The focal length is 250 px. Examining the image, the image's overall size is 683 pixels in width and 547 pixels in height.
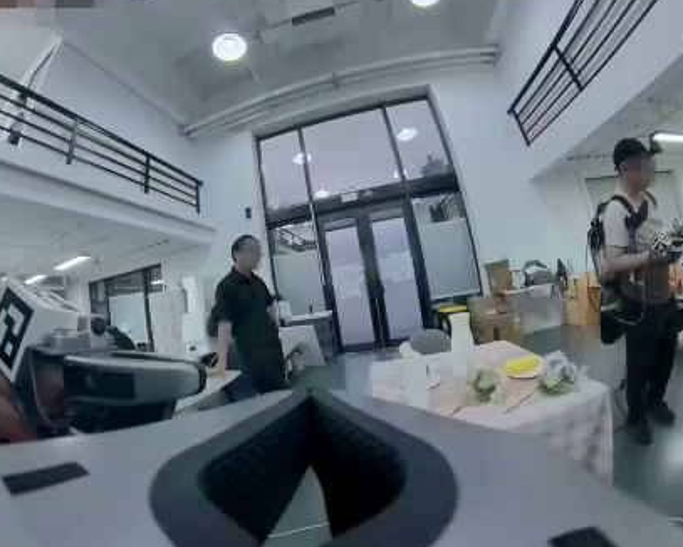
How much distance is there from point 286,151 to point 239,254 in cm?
371.0

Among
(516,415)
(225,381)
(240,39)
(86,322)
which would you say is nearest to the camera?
(86,322)

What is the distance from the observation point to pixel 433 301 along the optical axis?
4205mm

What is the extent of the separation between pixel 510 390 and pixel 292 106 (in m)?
5.29

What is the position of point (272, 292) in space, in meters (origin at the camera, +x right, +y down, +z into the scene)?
(-1.105, 0.318, 3.965)

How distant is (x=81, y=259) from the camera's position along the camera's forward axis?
3.03 m

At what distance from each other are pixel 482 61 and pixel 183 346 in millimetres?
7663

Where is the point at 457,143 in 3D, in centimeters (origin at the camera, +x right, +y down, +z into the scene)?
(203.5, -219.2, 391.6)

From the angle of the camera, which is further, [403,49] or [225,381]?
[403,49]

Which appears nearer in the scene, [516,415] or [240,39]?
[516,415]

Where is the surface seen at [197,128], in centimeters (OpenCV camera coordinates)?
(-288.8, -298.3, 417.9)

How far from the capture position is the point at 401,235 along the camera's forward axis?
429.4 cm

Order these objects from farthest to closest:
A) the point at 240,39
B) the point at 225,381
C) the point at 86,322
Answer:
the point at 240,39
the point at 225,381
the point at 86,322

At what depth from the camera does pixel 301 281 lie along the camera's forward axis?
14.731 ft

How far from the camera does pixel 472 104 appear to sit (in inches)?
152.53

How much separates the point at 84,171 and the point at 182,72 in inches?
132.62

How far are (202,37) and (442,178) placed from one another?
4999 mm

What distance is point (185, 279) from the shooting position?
4.10 meters

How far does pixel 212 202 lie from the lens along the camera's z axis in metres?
4.45

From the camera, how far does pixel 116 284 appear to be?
4851 millimetres

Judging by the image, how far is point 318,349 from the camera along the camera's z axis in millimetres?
3753

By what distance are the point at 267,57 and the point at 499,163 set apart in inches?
184.42
